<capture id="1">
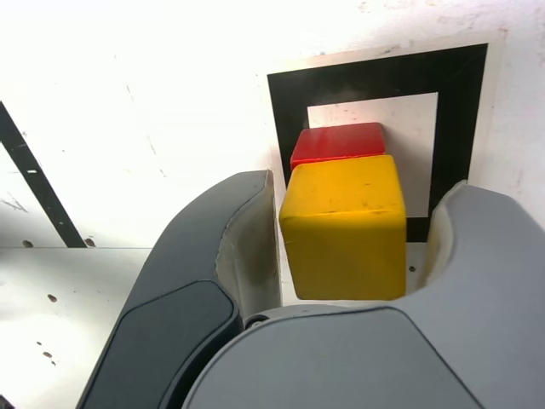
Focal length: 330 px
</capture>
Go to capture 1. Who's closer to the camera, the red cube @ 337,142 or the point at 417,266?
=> the red cube @ 337,142
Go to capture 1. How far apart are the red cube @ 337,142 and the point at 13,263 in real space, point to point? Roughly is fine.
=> approximately 31 centimeters
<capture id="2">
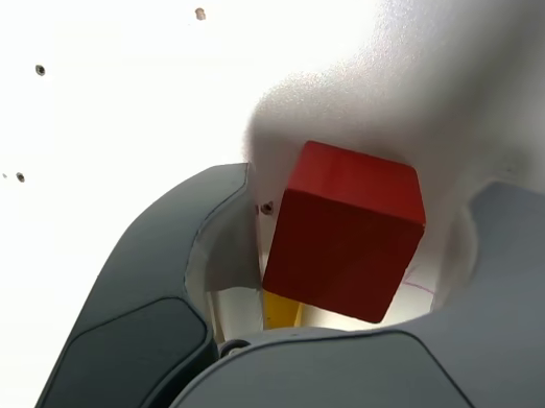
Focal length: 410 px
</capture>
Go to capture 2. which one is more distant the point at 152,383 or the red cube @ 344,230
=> the red cube @ 344,230
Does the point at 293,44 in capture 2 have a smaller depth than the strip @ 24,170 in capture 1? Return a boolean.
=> true
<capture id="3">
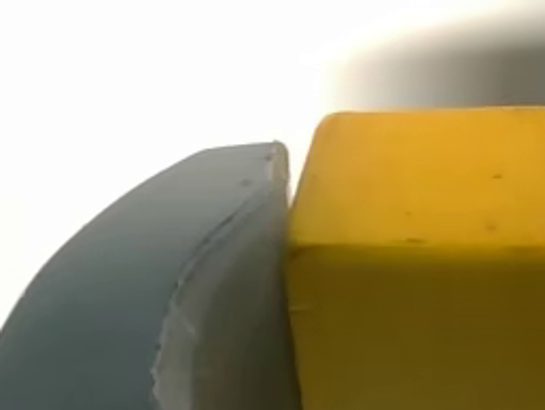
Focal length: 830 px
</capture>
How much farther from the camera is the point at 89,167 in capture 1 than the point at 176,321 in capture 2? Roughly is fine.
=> 15 centimeters
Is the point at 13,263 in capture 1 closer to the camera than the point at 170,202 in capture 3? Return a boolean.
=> false
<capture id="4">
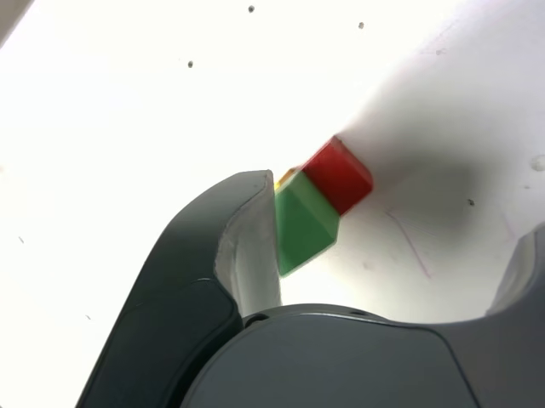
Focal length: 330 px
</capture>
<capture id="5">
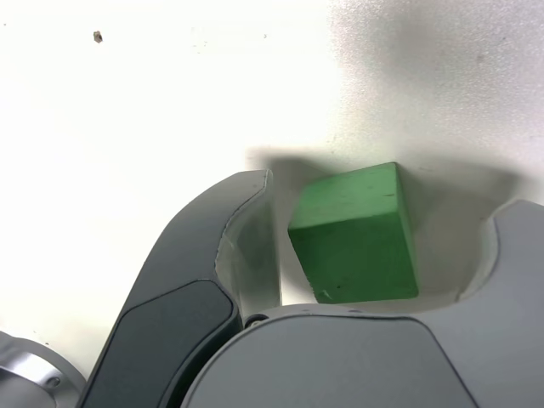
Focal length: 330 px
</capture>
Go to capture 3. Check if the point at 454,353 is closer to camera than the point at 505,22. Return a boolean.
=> true
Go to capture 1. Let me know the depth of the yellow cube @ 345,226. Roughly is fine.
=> approximately 11 centimeters
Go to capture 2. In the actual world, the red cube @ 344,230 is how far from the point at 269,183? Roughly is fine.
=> approximately 5 centimeters
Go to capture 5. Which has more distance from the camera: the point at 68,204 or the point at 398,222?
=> the point at 68,204
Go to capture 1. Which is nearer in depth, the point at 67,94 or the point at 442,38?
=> the point at 442,38
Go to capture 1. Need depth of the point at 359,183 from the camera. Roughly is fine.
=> approximately 12 centimeters
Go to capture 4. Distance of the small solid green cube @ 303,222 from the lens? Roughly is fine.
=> approximately 20 centimeters
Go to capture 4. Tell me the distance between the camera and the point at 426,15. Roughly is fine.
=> approximately 20 centimeters
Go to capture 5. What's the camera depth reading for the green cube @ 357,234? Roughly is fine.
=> approximately 12 centimeters
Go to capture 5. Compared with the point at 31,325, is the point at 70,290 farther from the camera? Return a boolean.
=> false
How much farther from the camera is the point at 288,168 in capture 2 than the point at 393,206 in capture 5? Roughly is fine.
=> 5 centimeters
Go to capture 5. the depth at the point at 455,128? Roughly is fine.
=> approximately 13 centimeters
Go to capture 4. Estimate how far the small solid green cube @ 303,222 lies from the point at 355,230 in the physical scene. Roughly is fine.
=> approximately 7 centimeters
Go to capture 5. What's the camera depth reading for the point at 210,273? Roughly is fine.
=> approximately 8 centimeters
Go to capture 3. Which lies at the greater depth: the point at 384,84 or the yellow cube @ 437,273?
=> the point at 384,84
